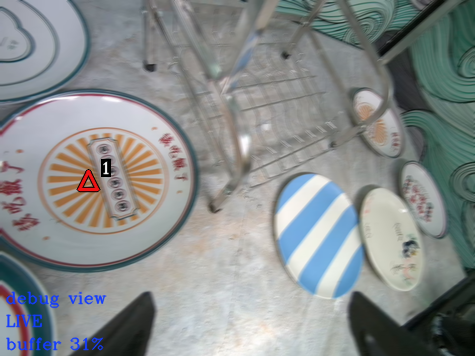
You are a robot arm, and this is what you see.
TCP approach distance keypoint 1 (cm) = 15.1
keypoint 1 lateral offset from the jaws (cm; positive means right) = -18.6
